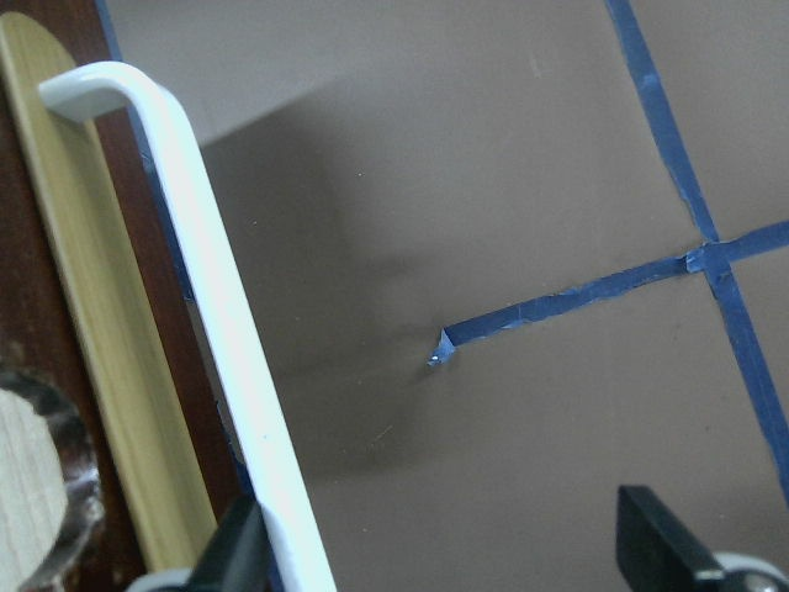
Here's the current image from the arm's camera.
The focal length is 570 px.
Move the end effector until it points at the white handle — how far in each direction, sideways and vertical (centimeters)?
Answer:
left by 9.3 centimetres, up by 11.7 centimetres
